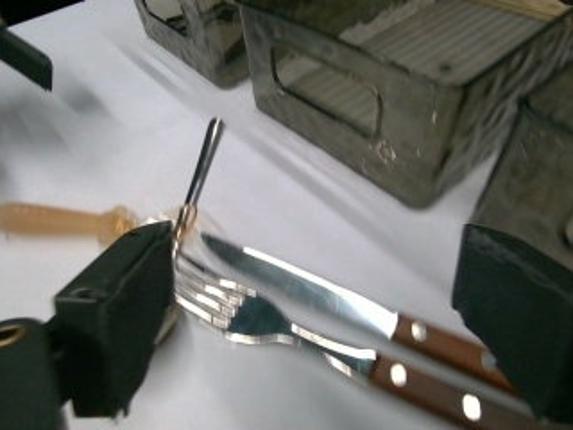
**Question:** What is the distance between the camera and pixel <47, 147>? Round it.
**Answer:** Close to 28 cm.

**Question:** Need depth of the wooden-handled knife at <317, 298> from the camera. Round it.
**Answer:** It's roughly 18 cm from the lens.

**Question:** Find the distance between pixel <40, 60> and the camera. Round it.
**Answer:** It's roughly 26 cm from the lens.

